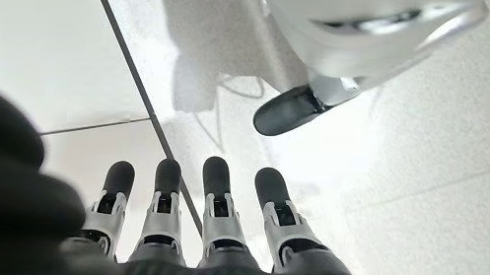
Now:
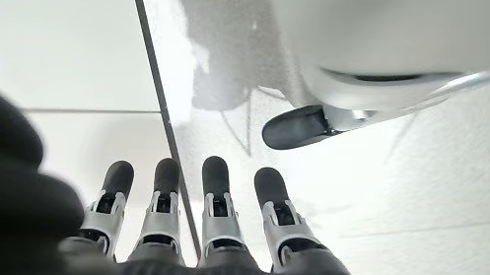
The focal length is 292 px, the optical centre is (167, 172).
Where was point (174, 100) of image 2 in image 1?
[159, 102]
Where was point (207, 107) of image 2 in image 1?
[194, 105]
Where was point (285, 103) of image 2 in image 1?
[270, 89]
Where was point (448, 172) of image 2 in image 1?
[439, 131]
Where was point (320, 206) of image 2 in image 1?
[322, 184]
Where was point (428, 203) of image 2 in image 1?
[425, 163]
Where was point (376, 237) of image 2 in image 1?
[381, 205]
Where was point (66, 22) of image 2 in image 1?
[42, 41]
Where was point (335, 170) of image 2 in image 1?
[330, 146]
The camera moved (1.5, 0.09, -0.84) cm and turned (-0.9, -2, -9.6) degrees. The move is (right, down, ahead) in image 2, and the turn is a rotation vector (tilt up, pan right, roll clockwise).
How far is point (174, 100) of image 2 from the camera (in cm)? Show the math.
Same point in image 1: (159, 102)
Lens distortion: small
Corrected for the turn = (159, 102) rotated by (0.9, 2, 9.6) degrees = (181, 98)
Parallax in x = 181 - 174 = 7 px, too small to triangulate
Depth ~ 59.2 cm
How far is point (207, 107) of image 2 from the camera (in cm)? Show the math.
Same point in image 1: (194, 105)
Lens distortion: small
Corrected for the turn = (194, 105) rotated by (0.9, 2, 9.6) degrees = (216, 106)
Parallax in x = 216 - 207 = 9 px, too small to triangulate
Depth ~ 57.5 cm
